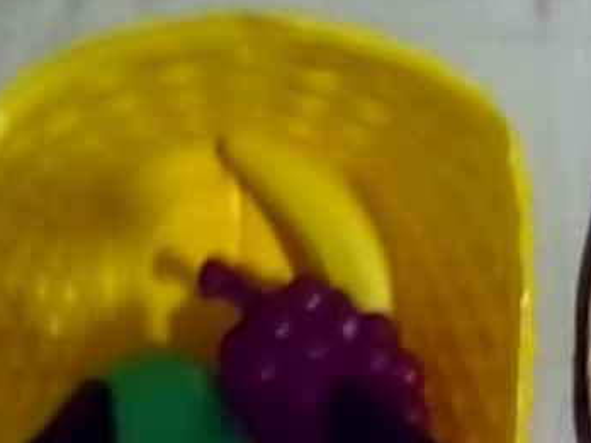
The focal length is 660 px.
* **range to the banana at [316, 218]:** 29 centimeters
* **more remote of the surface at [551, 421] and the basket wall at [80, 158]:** the surface at [551, 421]
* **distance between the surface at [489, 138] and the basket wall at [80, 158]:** 16 centimeters
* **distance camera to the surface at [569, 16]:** 33 centimeters
